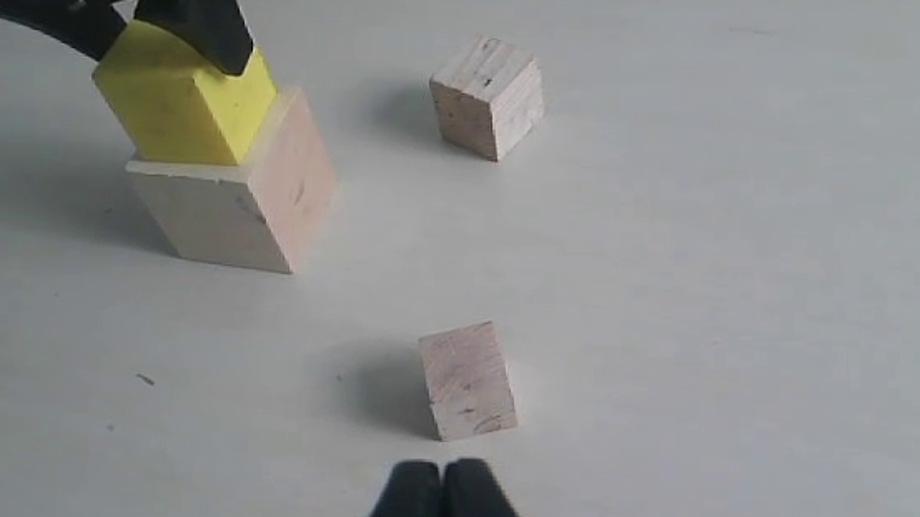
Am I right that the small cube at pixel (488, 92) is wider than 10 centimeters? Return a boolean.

false

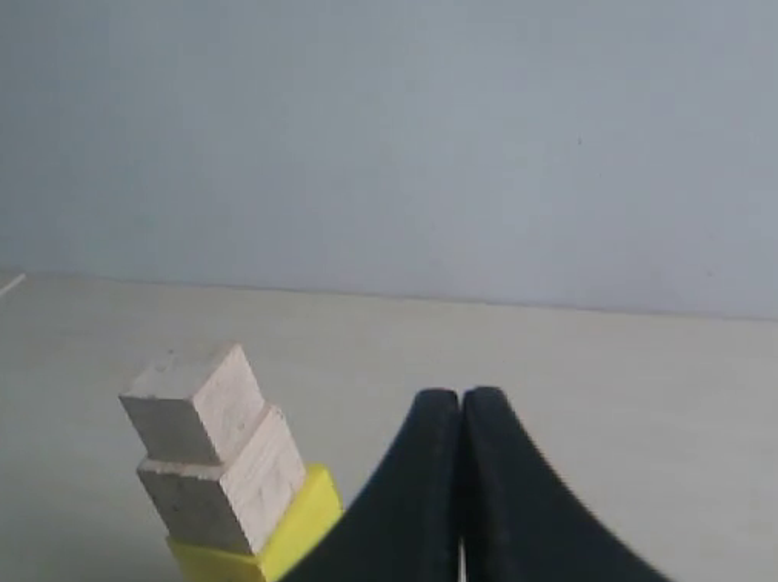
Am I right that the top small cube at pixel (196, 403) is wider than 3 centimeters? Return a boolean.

true

